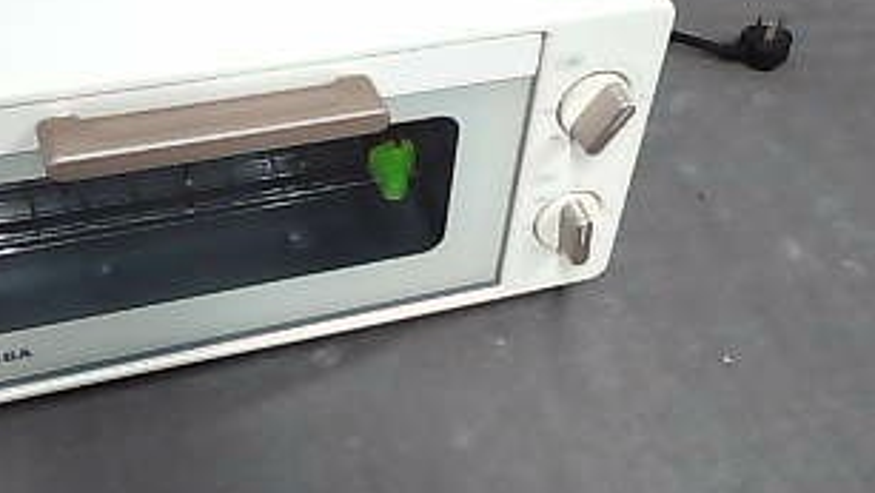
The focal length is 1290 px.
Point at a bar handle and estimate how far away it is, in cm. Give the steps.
Location: (106, 143)
Edges: (40, 152), (387, 102)
Apparent size = √((387 - 40)² + (152 - 102)²) = 351 px
Real size ≈ 13.4 cm
Depth = focal length × real size / apparent size = 1290 × 13.4 / 351 = 49.2 cm
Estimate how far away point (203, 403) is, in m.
0.651
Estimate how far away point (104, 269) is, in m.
0.584
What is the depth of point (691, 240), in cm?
77.0
